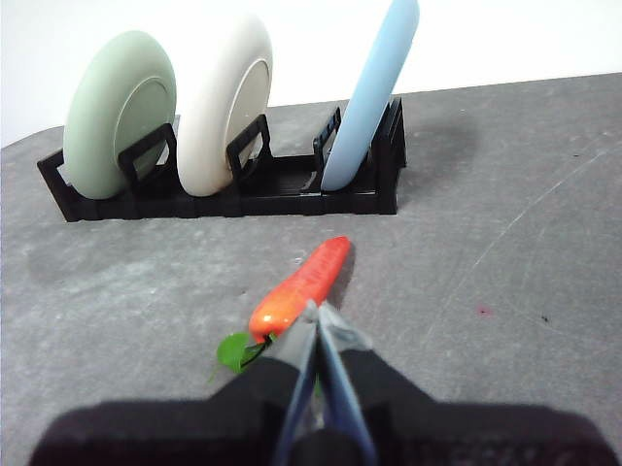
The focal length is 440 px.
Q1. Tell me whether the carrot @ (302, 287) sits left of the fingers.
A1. yes

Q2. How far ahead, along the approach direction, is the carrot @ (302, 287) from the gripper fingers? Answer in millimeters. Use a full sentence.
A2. The gripper's remaining advance to be level with the carrot @ (302, 287) is 153 mm.

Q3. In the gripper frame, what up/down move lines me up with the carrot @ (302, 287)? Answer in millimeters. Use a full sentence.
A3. The up/down move of the end effector in its own frame that lines it up with the carrot @ (302, 287) is 74 mm down.

